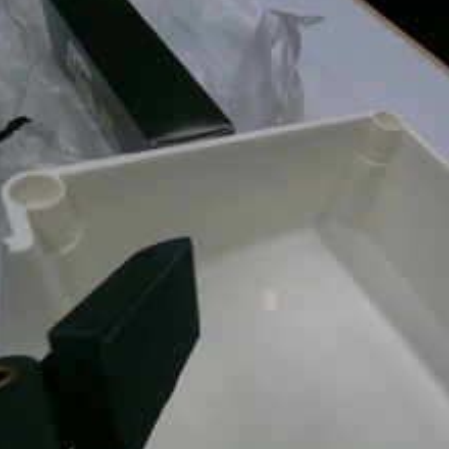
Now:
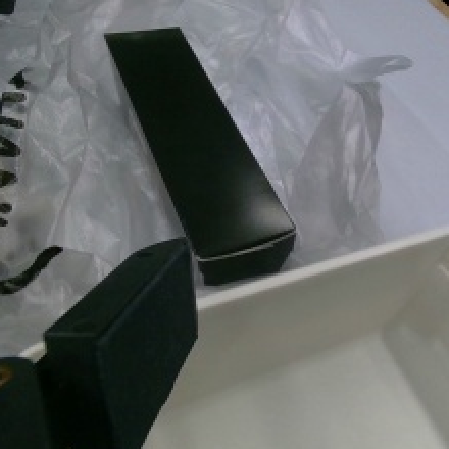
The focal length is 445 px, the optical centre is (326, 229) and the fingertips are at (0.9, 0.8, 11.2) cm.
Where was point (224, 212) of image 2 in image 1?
[170, 113]
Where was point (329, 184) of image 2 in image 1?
[259, 95]
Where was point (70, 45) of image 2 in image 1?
out of view
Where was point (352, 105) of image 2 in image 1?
[275, 25]
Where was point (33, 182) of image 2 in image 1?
out of view
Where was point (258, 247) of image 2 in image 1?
[202, 138]
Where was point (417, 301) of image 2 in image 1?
[341, 193]
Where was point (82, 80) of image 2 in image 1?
[17, 19]
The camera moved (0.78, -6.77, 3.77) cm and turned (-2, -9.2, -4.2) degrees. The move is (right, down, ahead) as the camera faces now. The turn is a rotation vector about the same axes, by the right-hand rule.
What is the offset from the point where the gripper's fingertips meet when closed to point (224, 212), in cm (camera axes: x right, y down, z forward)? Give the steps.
Same point in image 1: (170, 113)
Lens distortion: small
Corrected for the turn = (170, 113) rotated by (2, 9.2, 4.2) degrees = (254, 93)
Shift in y = 93 - 212 = -119 px
Pixels from centre = 93 - 229 = -136 px
Depth = (focal length · move down - pixels from centre · move ahead) / shift = (445 · (-6.77) - (-136) · 3.77) / (-119) = (-3012.65 - (-512.72)) / (-119) = -2499.93 / (-119) = 21.0 cm
Right of the camera = (x - centre x) · depth / focal length = (224 - 326) · 21.0 / 445 = -4.8 cm
Down from the camera = (y - centre y) · depth / focal length = (212 - 229) · 21.0 / 445 = -0.8 cm
Offset = (right, down, depth) - fingertips = (-4.8, -0.8, 21.0) - (0.9, 0.8, 11.2) = (-5.7, -1.6, 9.8) cm
If I closed now, would that point be between the fingertips? no
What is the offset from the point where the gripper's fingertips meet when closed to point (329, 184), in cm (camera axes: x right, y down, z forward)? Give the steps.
Same point in image 1: (259, 95)
Lens distortion: small
Corrected for the turn = (259, 95) rotated by (2, 9.2, 4.2) degrees = (341, 77)
Shift in y = 77 - 184 = -107 px
Pixels from centre = 77 - 229 = -152 px
Depth = (focal length · move down - pixels from centre · move ahead) / shift = (445 · (-6.77) - (-152) · 3.77) / (-107) = (-3012.65 - (-573.04)) / (-107) = -2439.61 / (-107) = 22.8 cm
Right of the camera = (x - centre x) · depth / focal length = (329 - 326) · 22.8 / 445 = 0.2 cm
Down from the camera = (y - centre y) · depth / focal length = (184 - 229) · 22.8 / 445 = -2.3 cm
Offset = (right, down, depth) - fingertips = (0.2, -2.3, 22.8) - (0.9, 0.8, 11.2) = (-0.7, -3.1, 11.6) cm
If I closed now, would that point be between the fingertips? no
